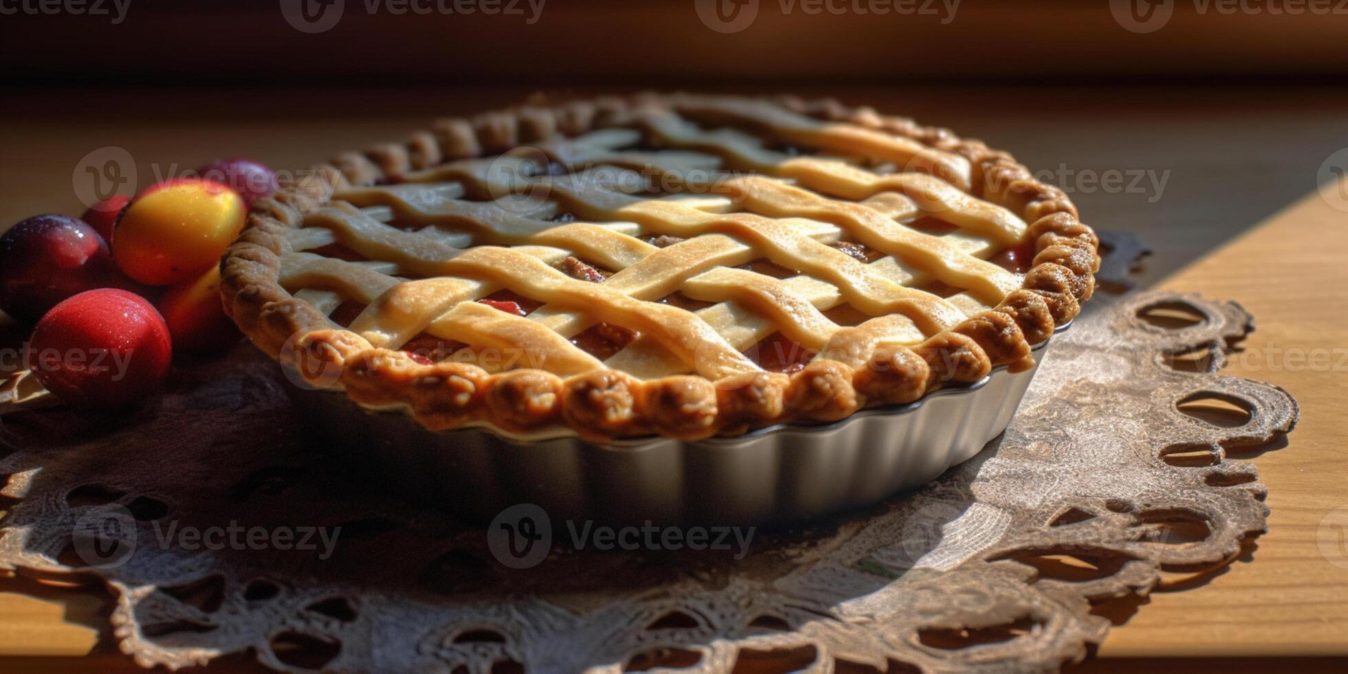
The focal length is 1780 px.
Query: what is distance between the golden brown crust at column 619, row 391 and the lattice pastry crust at column 659, row 269
Result: 7.9 centimeters
Query: Is it the case that the lattice pastry crust at column 659, row 269 is closer to the camera than the golden brown crust at column 619, row 391?
Result: No
Query: Please identify which of point column 823, row 440 and point column 135, row 364 is nearest the camera.
Result: Point column 823, row 440
Query: Could you work out the distance between point column 1032, row 441 and point column 1062, row 373?
Result: 4.8 centimeters
Query: Depth reading at point column 1062, row 373?
Result: 57.8 centimeters
Query: Please tell me the depth of point column 1032, row 441 as seen from the camera.
Result: 53.8 centimeters
Query: Could you tell me how far apart point column 823, row 440 and point column 135, row 364 really are?
Result: 21.9 centimeters
